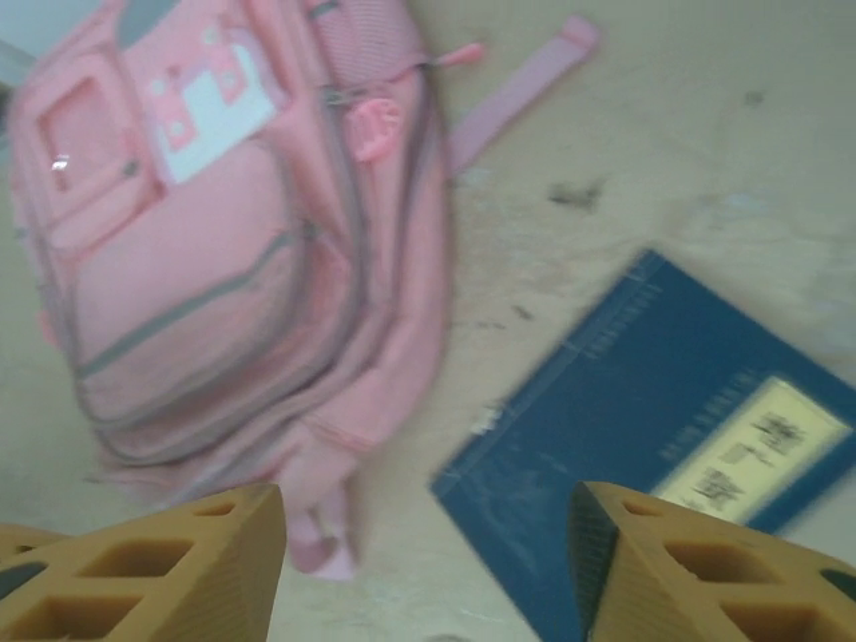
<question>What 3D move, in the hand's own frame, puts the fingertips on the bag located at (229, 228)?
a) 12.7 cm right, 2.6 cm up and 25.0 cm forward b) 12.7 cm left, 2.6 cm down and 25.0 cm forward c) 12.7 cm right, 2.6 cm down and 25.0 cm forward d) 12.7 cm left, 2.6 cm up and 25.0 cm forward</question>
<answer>b) 12.7 cm left, 2.6 cm down and 25.0 cm forward</answer>
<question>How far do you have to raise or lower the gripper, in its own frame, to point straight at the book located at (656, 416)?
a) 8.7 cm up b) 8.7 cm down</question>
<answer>b) 8.7 cm down</answer>
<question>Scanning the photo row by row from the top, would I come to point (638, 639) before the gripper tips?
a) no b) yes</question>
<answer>a) no</answer>
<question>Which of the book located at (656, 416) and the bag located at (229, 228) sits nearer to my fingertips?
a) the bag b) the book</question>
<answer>b) the book</answer>
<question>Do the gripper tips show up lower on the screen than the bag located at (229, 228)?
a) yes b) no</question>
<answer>a) yes</answer>
